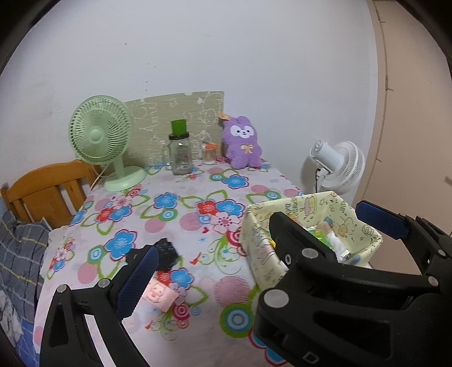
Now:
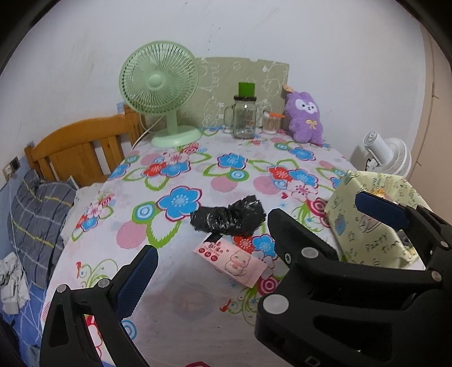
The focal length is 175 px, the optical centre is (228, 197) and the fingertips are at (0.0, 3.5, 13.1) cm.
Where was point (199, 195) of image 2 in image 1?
[134, 237]
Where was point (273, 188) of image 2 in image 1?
[196, 224]
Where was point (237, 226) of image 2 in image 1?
[157, 263]
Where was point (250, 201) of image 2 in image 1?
[161, 244]
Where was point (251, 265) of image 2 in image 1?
[165, 295]
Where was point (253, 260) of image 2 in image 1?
[167, 290]
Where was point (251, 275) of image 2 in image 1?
[165, 302]
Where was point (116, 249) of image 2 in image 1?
[78, 285]
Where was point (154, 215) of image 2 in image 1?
[102, 256]
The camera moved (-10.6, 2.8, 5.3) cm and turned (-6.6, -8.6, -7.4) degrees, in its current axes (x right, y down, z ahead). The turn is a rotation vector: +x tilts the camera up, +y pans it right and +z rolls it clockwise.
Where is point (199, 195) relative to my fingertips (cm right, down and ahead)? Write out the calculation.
In image 1: (134, 237)
Lens distortion: too large to triangulate
Estimated depth ≈ 32.3 cm
Right of the camera = (x − centre x) × depth ÷ focal length = (199 − 228) × 32.3 ÷ 175 = -5.4 cm
Down from the camera = (y − centre y) × depth ÷ focal length = (195 − 197) × 32.3 ÷ 175 = -0.4 cm
Offset = (right, down, depth) − fingertips = (-5.4, -0.4, 32.3) − (0.0, 3.5, 13.1) = (-5.4, -3.9, 19.2) cm
Between the fingers? no
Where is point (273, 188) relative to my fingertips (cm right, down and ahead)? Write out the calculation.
In image 1: (196, 224)
Lens distortion: small
Corrected for the turn = (196, 224) rotated by (6.6, 8.6, 7.4) degrees = (221, 201)
Parallax in x = 221 − 273 = -52 px
Pixels from centre = 221 − 228 = -7 px
Depth = (focal length × move right − pixels from centre × move ahead) ÷ parallax = (175 × (-10.6) − (-7) × 5.3) ÷ (-52) = (-1855 − (-37.1)) ÷ (-52) = -1817.9 ÷ (-52) = 35.0 cm
Right of the camera ≈ 9.3 cm
Down from the camera ≈ -1.9 cm
Offset = (right, down, depth) − fingertips = (9.3, -1.9, 35.0) − (0.0, 3.5, 13.1) = (9.3, -5.4, 21.9) cm
Between the fingers? no
